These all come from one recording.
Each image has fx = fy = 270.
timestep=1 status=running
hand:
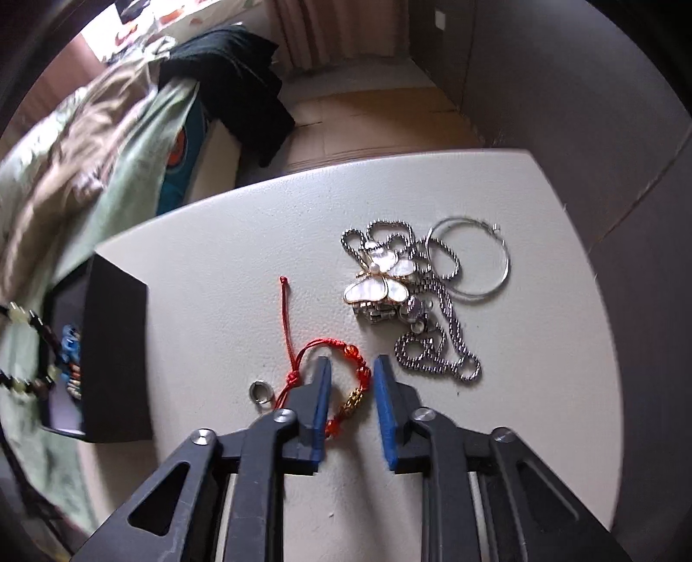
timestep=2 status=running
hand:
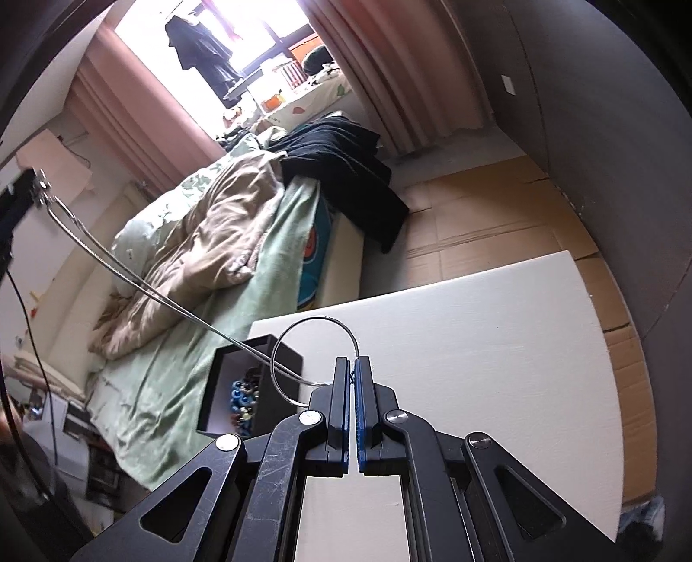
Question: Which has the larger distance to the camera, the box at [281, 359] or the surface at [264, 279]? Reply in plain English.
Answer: The surface at [264, 279] sits farther back.

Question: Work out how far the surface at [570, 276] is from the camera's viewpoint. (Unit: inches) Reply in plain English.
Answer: Roughly 7.3 inches.

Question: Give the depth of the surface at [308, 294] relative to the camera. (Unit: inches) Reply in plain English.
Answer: 24.4 inches from the camera.

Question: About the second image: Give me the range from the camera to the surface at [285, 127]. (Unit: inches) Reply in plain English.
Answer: Roughly 55.1 inches from the viewpoint.

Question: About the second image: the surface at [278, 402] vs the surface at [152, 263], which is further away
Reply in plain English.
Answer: The farther one is the surface at [152, 263].

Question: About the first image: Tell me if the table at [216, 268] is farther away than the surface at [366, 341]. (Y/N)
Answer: Y.

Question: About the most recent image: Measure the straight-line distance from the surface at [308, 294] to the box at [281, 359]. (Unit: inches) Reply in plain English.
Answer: I'd say 13.9 inches.

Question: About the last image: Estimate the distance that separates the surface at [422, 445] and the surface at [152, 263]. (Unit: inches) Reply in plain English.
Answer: I get 55.1 inches.

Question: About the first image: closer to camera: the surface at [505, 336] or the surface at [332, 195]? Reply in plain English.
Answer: The surface at [505, 336] is nearer.

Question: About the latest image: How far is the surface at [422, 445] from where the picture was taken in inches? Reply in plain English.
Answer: Estimated at 2.5 inches.

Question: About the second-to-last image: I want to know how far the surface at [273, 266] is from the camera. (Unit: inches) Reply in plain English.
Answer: 6.0 inches, roughly.

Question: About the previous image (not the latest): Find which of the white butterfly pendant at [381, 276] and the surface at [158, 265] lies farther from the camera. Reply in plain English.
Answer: the surface at [158, 265]

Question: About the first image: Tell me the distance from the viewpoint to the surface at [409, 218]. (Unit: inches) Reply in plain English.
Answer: Its depth is about 6.0 inches.

